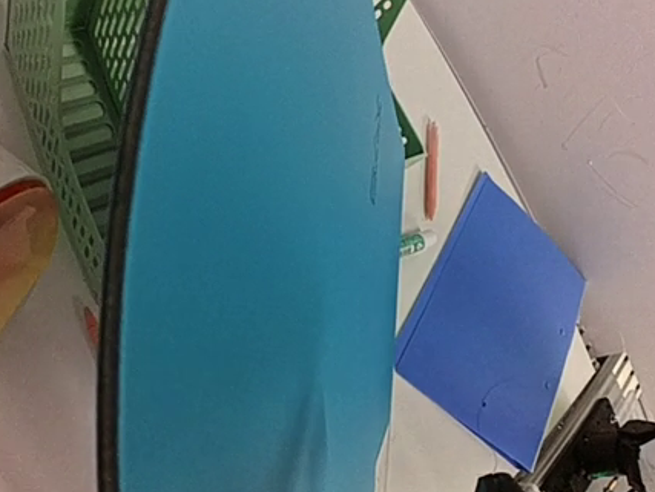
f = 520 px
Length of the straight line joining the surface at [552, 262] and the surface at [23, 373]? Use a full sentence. Between the surface at [552, 262] and the surface at [23, 373], the distance is 66.8 cm.
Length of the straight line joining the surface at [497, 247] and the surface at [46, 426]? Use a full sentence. Between the surface at [497, 247] and the surface at [46, 426], the distance is 54.9 cm.
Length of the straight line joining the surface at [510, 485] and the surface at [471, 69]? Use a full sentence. Between the surface at [510, 485] and the surface at [471, 69], the distance is 75.2 cm.
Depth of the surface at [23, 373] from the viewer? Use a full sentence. In this image, the depth of the surface at [23, 373] is roughly 34.1 cm.
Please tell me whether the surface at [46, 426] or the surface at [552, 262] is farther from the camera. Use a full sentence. From the camera's viewpoint, the farther of the surface at [46, 426] and the surface at [552, 262] is the surface at [552, 262].
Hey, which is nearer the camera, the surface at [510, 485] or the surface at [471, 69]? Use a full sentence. Of the surface at [510, 485] and the surface at [471, 69], the one in front from the camera's view is the surface at [510, 485].
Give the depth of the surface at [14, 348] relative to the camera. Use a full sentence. In camera coordinates, the surface at [14, 348] has a depth of 34.2 cm.
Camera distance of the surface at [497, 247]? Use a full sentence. The range from the camera to the surface at [497, 247] is 65.2 cm.
